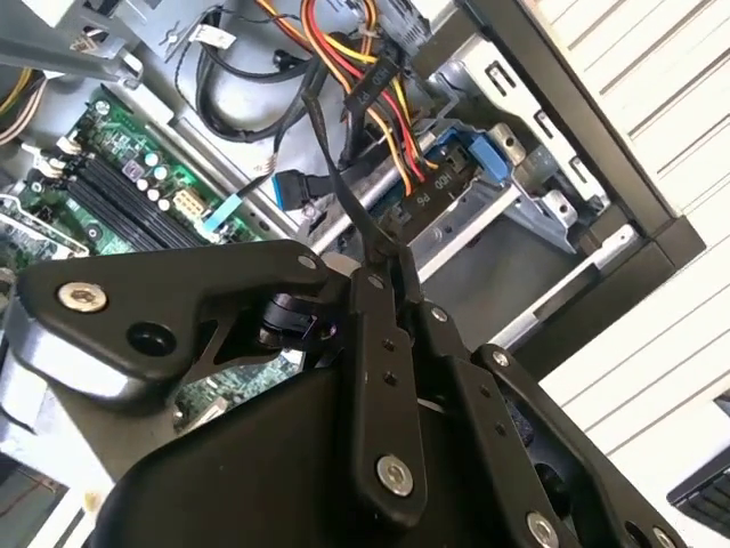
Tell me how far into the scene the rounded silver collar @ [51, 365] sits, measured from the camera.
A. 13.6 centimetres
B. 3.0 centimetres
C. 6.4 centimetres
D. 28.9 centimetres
C.

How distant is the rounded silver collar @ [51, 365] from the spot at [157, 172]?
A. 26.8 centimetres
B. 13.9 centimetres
A.

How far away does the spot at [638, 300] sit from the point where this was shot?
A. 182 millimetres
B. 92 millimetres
A.

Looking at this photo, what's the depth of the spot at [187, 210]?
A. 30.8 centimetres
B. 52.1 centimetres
A.

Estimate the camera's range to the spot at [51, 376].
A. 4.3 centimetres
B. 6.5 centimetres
B.

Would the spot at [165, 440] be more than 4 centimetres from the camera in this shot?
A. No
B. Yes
B.

